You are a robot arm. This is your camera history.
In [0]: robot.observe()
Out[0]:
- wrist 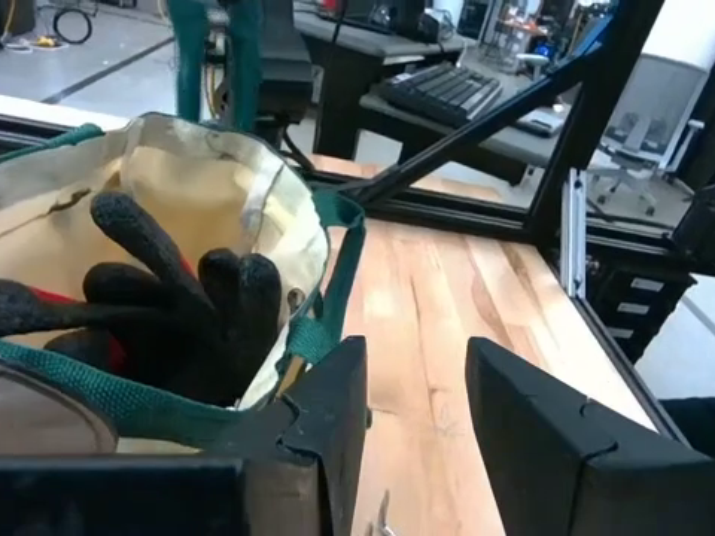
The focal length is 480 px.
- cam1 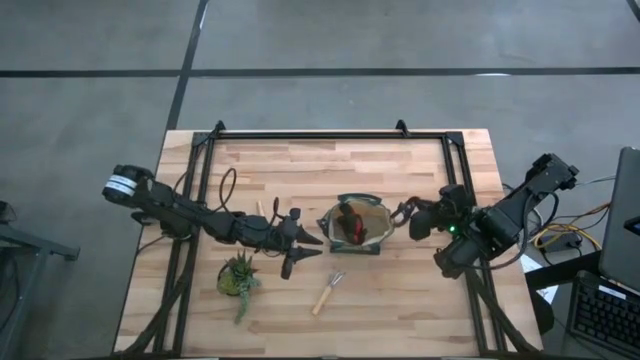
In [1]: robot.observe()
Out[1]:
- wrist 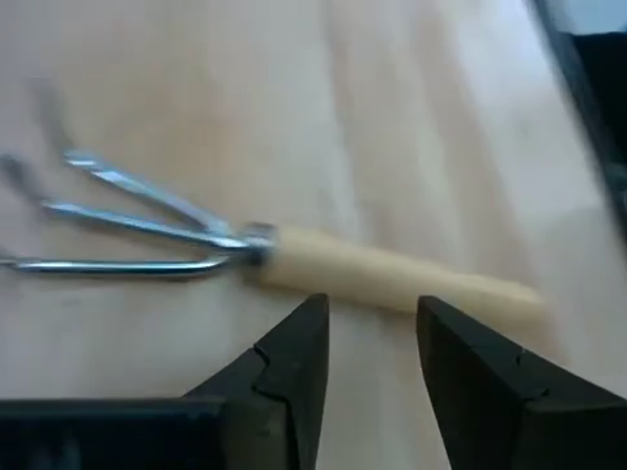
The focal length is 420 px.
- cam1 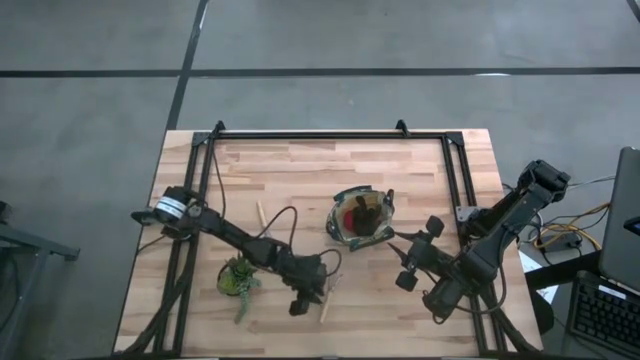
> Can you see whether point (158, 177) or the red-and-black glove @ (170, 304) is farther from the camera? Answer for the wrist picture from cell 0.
Point (158, 177).
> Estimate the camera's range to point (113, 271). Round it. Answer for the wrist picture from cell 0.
19 centimeters.
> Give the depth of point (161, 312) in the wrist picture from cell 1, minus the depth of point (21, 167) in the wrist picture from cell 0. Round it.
-8 centimeters.
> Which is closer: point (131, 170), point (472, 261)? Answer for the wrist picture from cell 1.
Point (131, 170).
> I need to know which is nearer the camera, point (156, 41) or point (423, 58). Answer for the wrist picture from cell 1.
Point (156, 41).
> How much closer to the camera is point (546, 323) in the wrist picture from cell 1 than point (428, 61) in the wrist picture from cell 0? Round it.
80 centimeters.
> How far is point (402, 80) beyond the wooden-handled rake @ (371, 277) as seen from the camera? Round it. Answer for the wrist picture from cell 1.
5 centimeters.
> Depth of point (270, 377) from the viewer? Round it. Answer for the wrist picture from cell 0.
17 centimeters.
